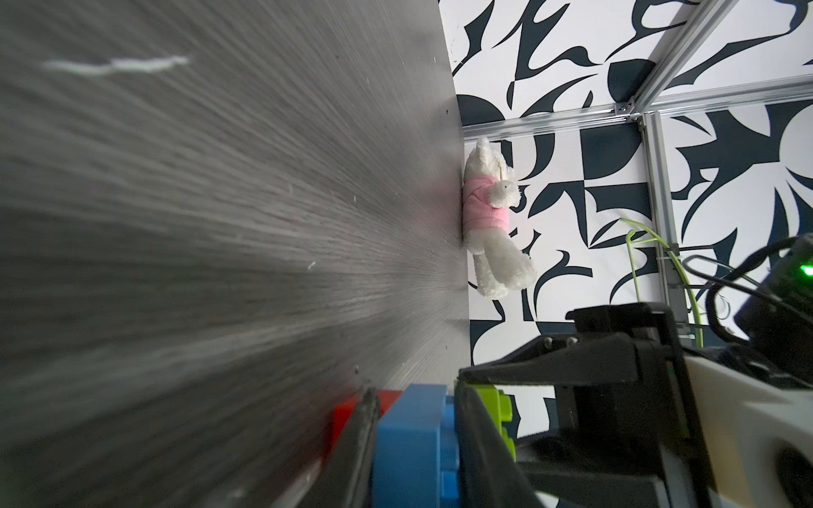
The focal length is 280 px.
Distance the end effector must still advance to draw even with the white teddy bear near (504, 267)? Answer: About 35.5 centimetres.
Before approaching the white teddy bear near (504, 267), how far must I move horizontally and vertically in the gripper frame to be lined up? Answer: Right: 15.5 centimetres / down: 16.2 centimetres.
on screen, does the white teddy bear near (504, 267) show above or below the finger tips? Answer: Above.
